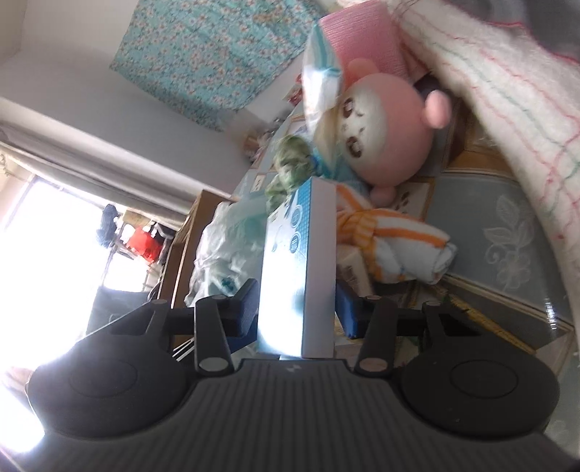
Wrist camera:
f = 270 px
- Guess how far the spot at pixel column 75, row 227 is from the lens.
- 233.8 cm
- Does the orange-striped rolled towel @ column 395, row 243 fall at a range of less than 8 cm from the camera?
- no
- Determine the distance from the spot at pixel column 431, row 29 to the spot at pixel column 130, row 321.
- 27.1 cm
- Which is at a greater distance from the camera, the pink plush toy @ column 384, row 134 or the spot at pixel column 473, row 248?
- the pink plush toy @ column 384, row 134
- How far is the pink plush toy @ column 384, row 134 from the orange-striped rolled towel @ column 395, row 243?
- 8.0 cm
